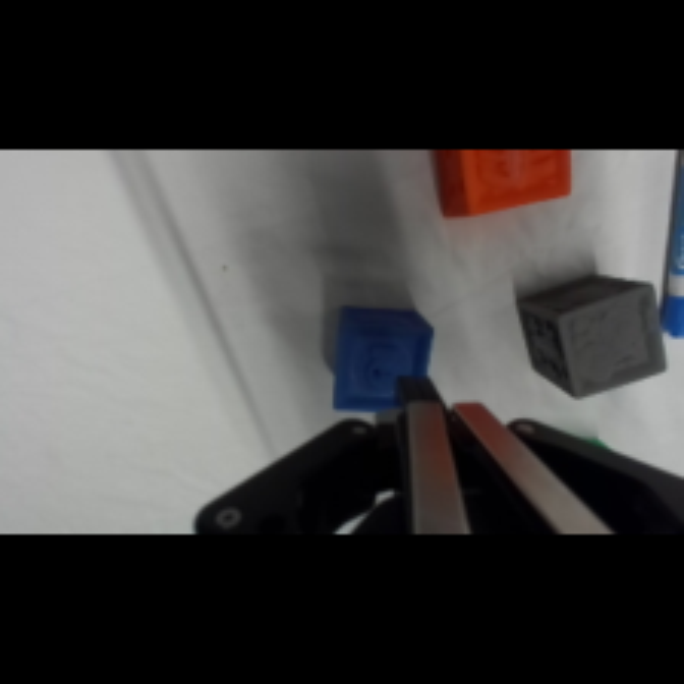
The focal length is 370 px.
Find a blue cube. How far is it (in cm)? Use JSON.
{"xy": [377, 358], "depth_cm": 21.7}
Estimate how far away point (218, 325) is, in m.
0.26
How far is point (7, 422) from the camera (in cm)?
28.3
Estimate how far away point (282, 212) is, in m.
0.24
